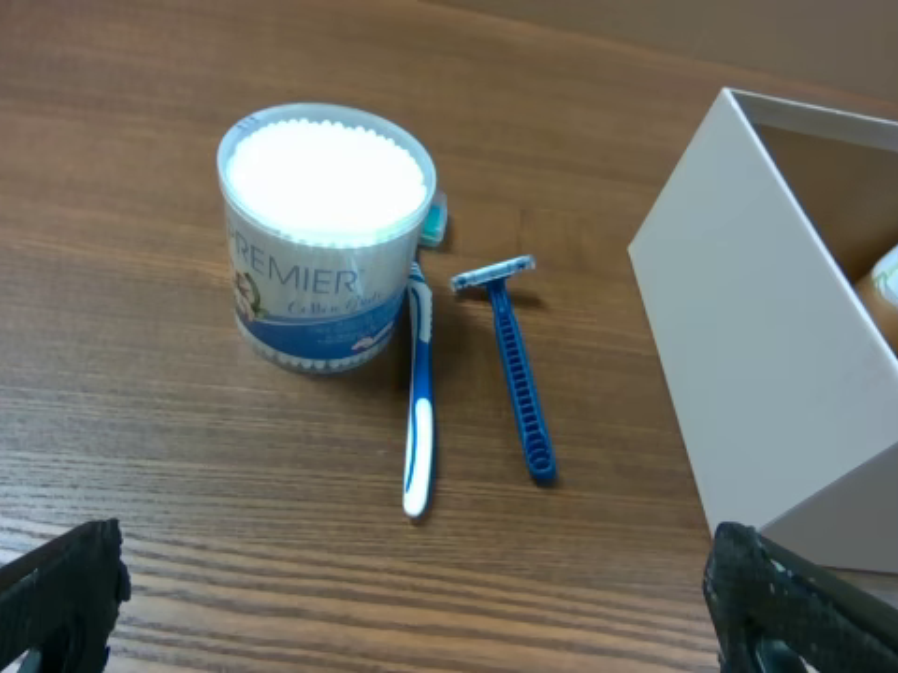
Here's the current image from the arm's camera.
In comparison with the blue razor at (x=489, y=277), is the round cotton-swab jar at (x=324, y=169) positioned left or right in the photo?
left

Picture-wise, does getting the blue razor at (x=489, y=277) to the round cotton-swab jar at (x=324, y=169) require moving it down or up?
up

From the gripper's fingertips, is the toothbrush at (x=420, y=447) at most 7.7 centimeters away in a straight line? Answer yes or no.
no

